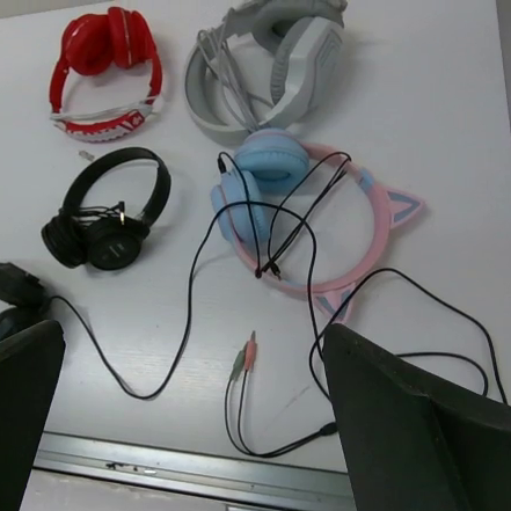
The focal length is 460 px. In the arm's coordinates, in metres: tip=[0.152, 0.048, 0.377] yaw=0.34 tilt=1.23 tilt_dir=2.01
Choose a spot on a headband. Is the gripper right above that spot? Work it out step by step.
Headband: pixel (395, 207)
Spot straight below the gripper: (298, 408)
Gap right in the picture ≈ 0.121 m
Gap up in the picture ≈ 0.213 m
Picture right, in the arm's axes = (cos(yaw), sin(yaw)) = (cos(0.34), sin(0.34)) = (0.943, 0.333)
Picture up, in the arm's axes = (-sin(yaw), cos(yaw)) = (-0.333, 0.943)
Move = gap right × picture right + gap up × picture up = 0.121 × (0.943, 0.333) + 0.213 × (-0.333, 0.943) = (0.043, 0.241) m
Goal = tip + move = (0.152, 0.048) + (0.043, 0.241) = (0.195, 0.289) m
Length of the move = √(0.043² + 0.241²) = 0.245 m
Lined up (within 0.02 m)? 0.245 ≥ 0.02, so no
